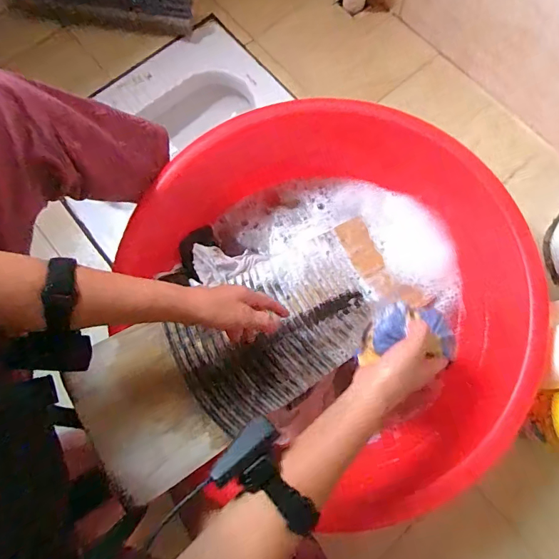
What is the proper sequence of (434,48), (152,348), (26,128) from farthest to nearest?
(434,48) > (152,348) > (26,128)

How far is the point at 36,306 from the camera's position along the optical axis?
1.201ft

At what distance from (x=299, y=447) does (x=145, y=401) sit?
219 mm

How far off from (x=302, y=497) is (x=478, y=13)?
827mm

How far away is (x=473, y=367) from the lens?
2.066 feet

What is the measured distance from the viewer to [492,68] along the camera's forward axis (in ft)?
2.509

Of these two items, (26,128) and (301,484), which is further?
(26,128)

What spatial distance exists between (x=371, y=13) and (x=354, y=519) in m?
0.946

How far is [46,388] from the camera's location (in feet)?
1.530

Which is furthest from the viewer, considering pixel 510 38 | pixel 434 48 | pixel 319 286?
pixel 434 48

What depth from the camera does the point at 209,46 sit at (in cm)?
86.6

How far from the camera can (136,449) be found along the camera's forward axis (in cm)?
47.7

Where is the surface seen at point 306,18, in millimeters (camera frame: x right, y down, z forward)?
(62, -599, 902)

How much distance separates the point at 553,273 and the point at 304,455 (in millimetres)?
605

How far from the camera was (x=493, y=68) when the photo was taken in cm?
76.1

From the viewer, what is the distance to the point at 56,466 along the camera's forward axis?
443 mm

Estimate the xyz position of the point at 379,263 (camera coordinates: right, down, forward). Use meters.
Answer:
(0.170, -0.028, 0.677)

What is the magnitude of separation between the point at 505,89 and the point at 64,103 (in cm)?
78.0

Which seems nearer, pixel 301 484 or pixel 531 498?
pixel 301 484

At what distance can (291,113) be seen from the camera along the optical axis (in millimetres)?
611

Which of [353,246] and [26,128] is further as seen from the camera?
[353,246]

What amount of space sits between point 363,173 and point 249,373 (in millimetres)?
401

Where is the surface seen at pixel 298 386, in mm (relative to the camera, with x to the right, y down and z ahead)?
(26, 145, 555)
